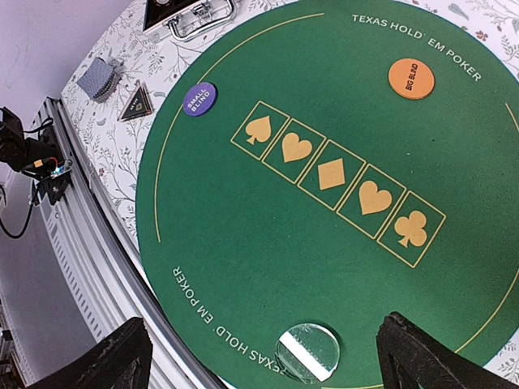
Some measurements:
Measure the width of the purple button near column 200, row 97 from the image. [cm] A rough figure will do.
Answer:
5 centimetres
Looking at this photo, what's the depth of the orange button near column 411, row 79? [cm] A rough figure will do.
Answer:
24 centimetres
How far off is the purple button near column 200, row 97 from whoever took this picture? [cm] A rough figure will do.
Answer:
32 centimetres
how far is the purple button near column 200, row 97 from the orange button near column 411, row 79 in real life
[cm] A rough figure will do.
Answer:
24 centimetres
